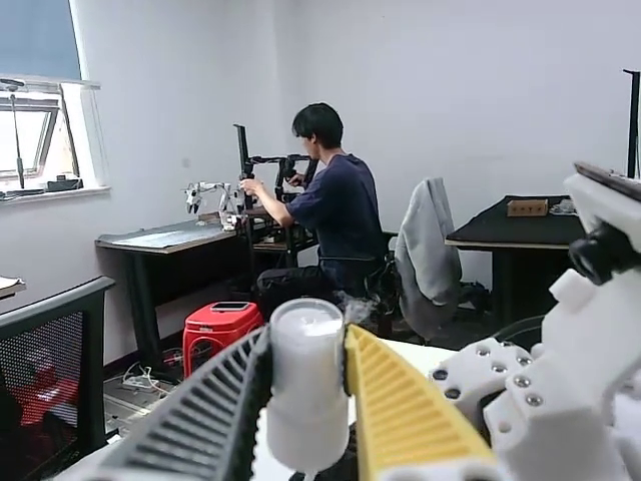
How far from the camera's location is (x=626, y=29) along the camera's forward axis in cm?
196.8

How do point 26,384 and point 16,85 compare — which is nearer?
point 26,384

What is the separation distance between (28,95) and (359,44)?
173.2cm

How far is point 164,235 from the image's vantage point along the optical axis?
211.8cm

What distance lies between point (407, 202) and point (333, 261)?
1.073 m

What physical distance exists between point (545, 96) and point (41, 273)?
2451 millimetres

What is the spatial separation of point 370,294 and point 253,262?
0.548m

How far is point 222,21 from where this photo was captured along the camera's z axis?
278.0 cm

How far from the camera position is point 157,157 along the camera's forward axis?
2.424m

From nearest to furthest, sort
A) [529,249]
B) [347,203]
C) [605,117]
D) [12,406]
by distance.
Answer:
[12,406]
[529,249]
[347,203]
[605,117]

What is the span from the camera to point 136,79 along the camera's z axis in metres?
2.333

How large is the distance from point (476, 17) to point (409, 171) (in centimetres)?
85.1

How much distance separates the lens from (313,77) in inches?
113.60

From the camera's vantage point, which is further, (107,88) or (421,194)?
(107,88)

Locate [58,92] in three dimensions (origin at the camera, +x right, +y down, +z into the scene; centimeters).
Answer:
(-122.6, -69.0, 210.6)

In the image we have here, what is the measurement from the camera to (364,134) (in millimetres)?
2775

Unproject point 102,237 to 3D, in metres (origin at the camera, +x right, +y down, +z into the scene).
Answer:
(-1.047, -0.015, 2.158)

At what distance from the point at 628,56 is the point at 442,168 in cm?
96.6

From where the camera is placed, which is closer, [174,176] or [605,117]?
[605,117]

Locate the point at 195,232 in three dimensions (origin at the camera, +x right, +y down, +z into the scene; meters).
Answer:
(-0.596, -0.038, 2.126)

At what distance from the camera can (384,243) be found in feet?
6.046

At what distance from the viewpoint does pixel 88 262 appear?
6.950 feet

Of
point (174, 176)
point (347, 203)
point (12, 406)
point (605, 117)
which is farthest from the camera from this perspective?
point (174, 176)
